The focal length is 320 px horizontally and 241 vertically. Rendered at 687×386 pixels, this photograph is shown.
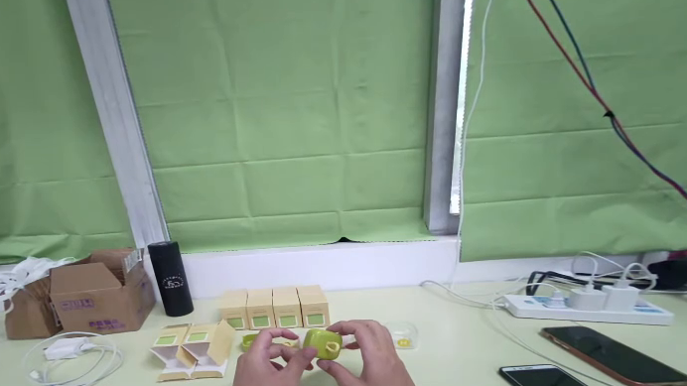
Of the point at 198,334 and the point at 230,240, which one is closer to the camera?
the point at 198,334

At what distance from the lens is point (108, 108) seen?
0.70m

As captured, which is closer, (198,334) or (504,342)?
(198,334)

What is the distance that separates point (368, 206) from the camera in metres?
0.91

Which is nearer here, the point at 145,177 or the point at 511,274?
the point at 145,177

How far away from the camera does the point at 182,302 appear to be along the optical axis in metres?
0.63

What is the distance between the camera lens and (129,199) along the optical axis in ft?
2.37

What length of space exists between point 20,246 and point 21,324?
39.6 cm

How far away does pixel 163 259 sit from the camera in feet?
1.94

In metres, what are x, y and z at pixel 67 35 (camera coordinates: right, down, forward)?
(-0.623, -0.477, 0.708)

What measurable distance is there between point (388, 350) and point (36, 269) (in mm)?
751

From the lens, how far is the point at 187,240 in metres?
0.81

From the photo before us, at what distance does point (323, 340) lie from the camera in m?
0.35

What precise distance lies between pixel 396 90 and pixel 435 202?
1.191ft

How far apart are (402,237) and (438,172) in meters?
0.25

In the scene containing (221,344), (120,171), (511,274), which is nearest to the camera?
(221,344)

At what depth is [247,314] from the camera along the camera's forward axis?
551mm

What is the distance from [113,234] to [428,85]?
94.3cm

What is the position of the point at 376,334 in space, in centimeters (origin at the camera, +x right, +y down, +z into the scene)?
(4.3, 22.4, 36.4)

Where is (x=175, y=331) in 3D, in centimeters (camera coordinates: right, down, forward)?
(-28.8, 31.9, 46.2)

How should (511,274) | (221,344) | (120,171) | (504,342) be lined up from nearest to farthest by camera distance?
1. (221,344)
2. (504,342)
3. (120,171)
4. (511,274)

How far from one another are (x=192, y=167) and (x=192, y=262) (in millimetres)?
319

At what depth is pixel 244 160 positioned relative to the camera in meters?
0.80
